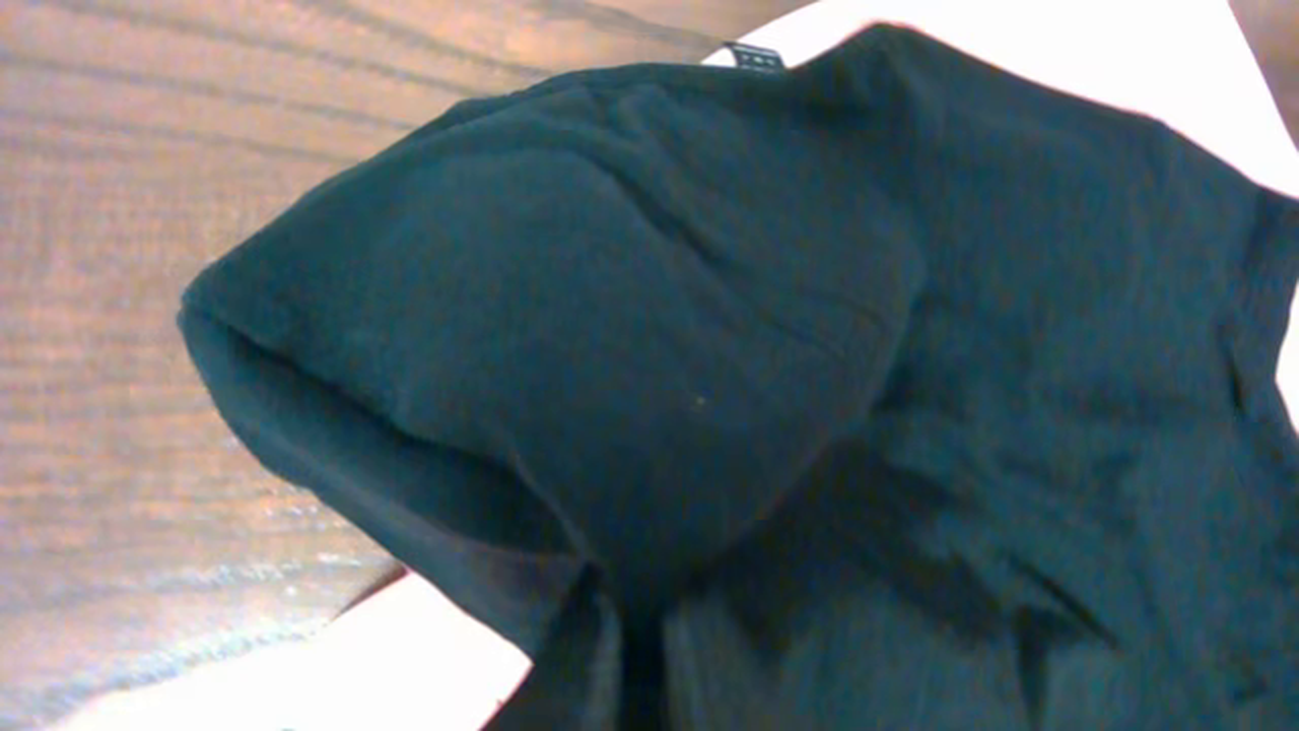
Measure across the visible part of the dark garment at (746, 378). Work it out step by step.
True span ≈ 37.6 cm
Edges: (206, 378), (1271, 378)
Span in pixels = 1271 - 206 = 1065 px
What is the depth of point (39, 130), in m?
0.202
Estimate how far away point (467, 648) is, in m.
0.195
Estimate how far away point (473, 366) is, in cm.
19.4
